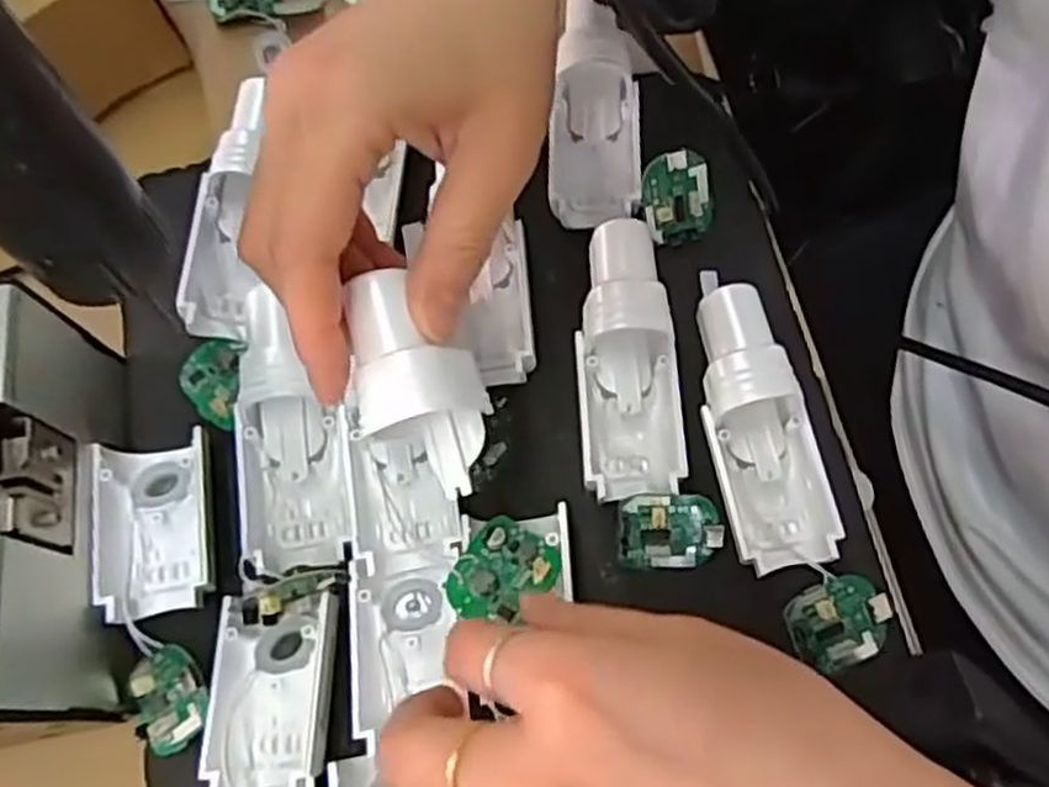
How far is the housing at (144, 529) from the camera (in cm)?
29.7
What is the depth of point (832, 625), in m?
0.288
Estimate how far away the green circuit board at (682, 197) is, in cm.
33.8
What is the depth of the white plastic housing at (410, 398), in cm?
24.9
